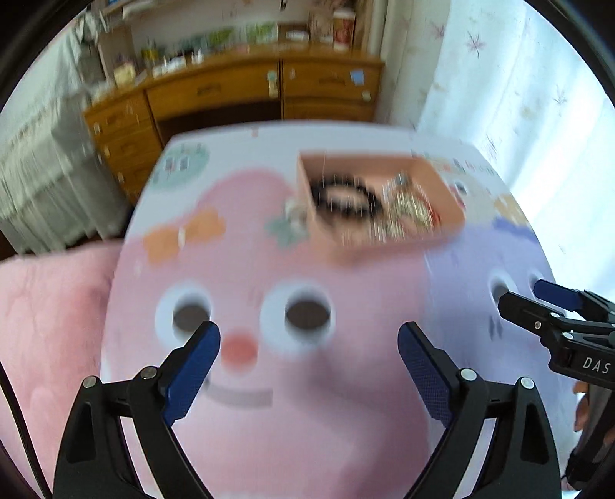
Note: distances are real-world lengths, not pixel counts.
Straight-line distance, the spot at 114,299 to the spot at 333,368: 0.252 m.
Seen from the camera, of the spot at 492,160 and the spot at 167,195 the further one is the spot at 492,160.
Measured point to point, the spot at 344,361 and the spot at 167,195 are 0.307 m apart.
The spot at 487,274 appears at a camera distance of 0.237 m.
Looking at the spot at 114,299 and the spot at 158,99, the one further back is the spot at 158,99.
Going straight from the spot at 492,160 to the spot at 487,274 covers 0.328 m.
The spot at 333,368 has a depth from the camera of 0.188 m.
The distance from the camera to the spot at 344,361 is 0.191 m.
